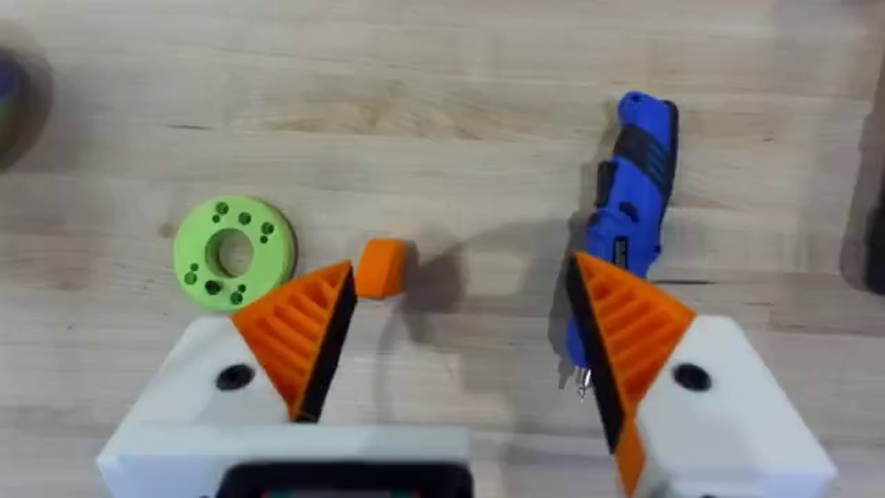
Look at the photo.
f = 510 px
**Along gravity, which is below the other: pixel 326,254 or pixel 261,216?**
The one that's lower is pixel 326,254.

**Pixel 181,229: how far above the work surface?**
Pixel 181,229 is 0.8 inches above the work surface.

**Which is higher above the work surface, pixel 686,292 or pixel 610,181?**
Of pixel 686,292 and pixel 610,181, pixel 610,181 is higher.

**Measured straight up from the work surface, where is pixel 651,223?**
Pixel 651,223 is 1.5 inches above the work surface.

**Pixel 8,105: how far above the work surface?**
Measured up from the work surface, pixel 8,105 is at 0.9 inches.

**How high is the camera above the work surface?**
The lens's height over the work surface is 15.6 inches.

